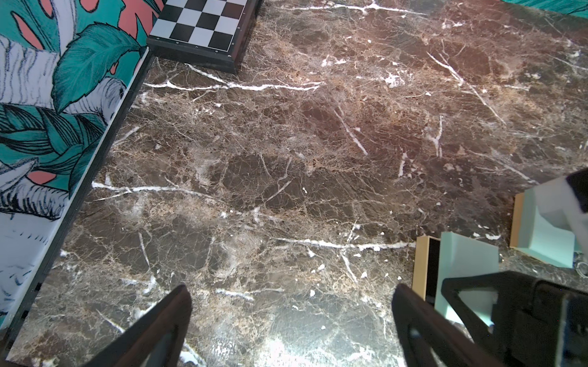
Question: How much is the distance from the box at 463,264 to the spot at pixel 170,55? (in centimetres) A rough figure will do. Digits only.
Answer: 48

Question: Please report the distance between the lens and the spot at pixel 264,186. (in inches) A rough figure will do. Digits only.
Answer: 12

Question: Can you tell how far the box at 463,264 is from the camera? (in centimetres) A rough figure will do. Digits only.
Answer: 22

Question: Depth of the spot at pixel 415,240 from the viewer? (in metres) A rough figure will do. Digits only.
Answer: 0.29

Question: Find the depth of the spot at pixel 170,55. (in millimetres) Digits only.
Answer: 330

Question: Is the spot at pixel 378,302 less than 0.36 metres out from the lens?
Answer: yep

